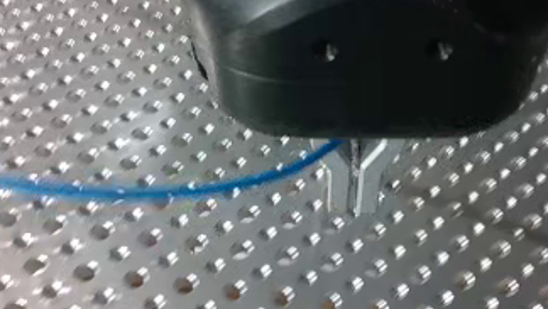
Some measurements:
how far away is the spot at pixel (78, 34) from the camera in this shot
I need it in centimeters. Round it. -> Estimated at 32 centimeters.
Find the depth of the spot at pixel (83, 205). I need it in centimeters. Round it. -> Somewhere near 24 centimeters.
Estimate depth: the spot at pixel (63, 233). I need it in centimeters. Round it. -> Roughly 23 centimeters from the viewpoint.
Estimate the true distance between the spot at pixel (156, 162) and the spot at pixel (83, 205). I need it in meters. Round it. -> Around 0.04 meters.
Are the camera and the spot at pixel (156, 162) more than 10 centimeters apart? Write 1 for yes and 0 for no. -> 1
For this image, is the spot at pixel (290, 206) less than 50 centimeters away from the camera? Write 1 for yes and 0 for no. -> 1
